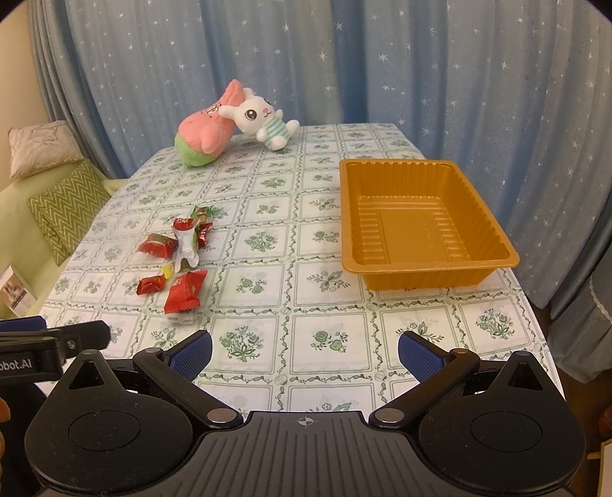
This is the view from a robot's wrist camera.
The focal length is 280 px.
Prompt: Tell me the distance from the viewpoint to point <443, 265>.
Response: Depth: 27.5 cm.

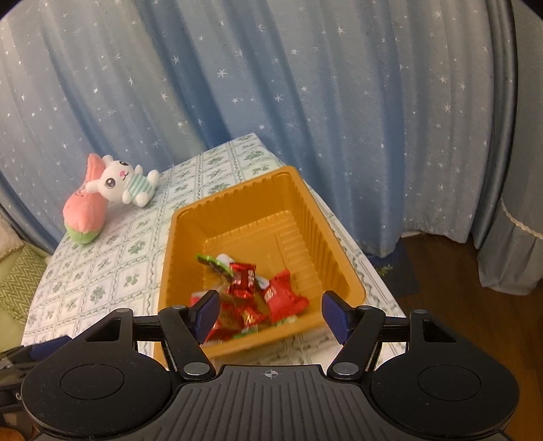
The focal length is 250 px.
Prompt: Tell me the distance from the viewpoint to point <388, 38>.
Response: Depth: 55.0 cm.

